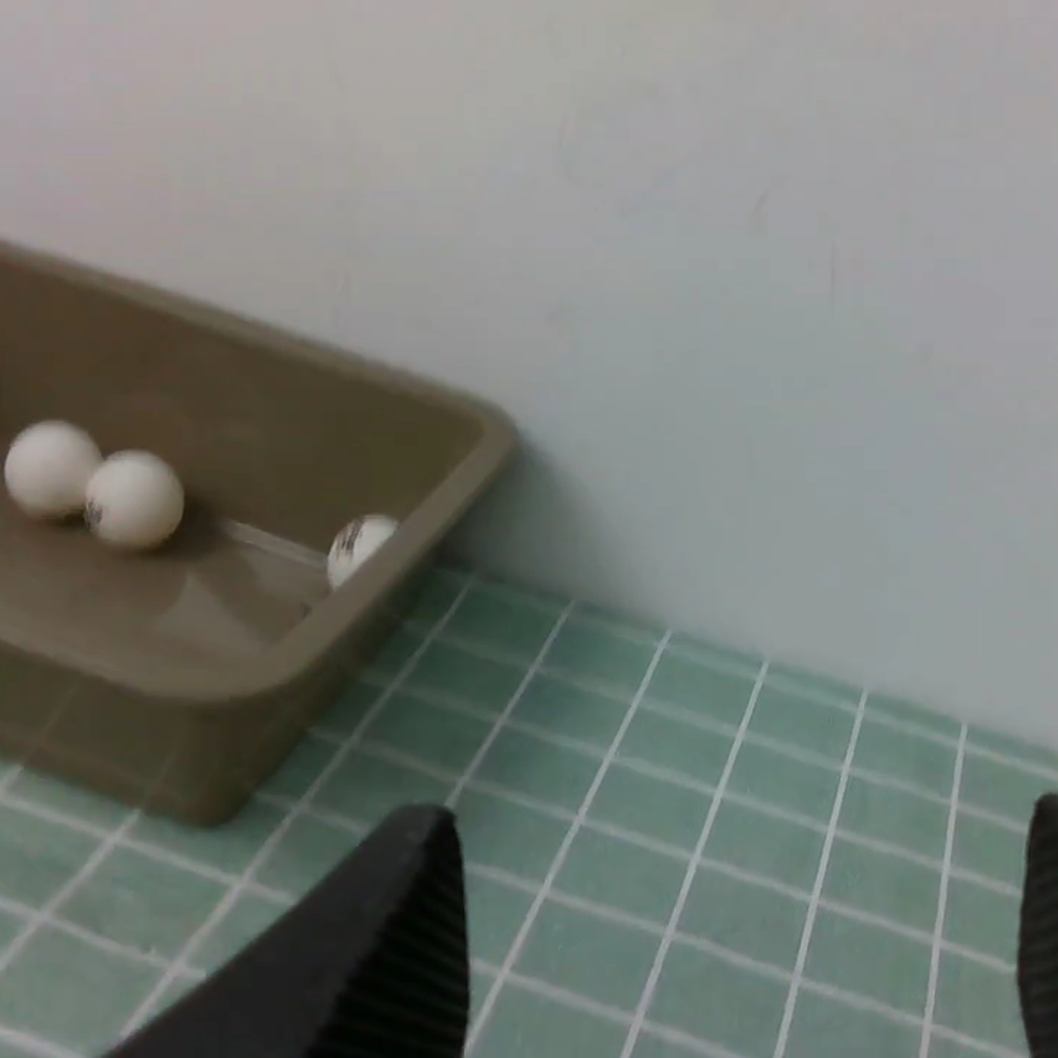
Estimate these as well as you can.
How broad is the white table tennis ball @ (52, 460)? (Unit: centimetres) Answer in JSON.
Answer:
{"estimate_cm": 3.5}
How far from the camera would you say the white table tennis ball @ (52, 460) is? (Unit: centimetres) Answer in JSON.
Answer:
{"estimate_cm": 58.3}
